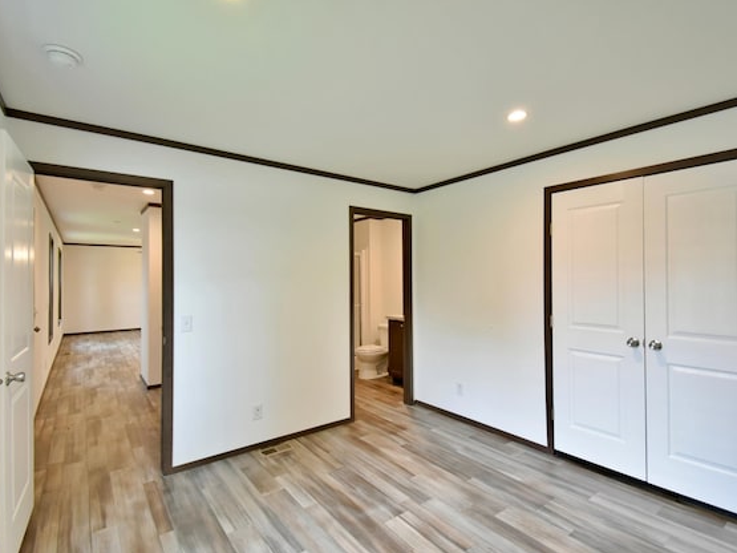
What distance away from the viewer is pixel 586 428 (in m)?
2.94

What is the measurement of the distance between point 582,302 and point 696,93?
145 centimetres

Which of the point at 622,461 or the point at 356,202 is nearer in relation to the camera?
the point at 622,461

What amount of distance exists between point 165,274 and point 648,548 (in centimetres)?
338

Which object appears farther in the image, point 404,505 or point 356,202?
point 356,202

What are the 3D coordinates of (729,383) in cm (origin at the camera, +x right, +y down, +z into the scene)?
(212, 63, 234)

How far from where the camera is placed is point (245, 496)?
8.20ft

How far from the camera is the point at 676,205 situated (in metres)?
2.53

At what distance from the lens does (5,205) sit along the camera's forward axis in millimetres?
1678

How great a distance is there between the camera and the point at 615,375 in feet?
9.19

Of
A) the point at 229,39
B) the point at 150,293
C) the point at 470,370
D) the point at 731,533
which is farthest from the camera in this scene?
the point at 150,293

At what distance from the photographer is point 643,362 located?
8.75 feet

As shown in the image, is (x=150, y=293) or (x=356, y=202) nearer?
(x=356, y=202)

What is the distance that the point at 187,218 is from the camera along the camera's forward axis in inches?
113

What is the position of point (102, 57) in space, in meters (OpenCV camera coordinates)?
(-1.24, -1.02, 1.75)

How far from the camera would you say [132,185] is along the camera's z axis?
2.70 m

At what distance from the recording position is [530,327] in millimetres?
3293

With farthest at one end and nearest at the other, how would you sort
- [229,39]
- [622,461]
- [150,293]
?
[150,293] > [622,461] > [229,39]

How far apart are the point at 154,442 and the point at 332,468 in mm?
1679

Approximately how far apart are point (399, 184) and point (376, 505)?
9.77ft

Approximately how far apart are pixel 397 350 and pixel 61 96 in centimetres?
423

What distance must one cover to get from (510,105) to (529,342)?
1.92 m

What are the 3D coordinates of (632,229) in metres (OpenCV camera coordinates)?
(1.81, -0.32, 2.70)
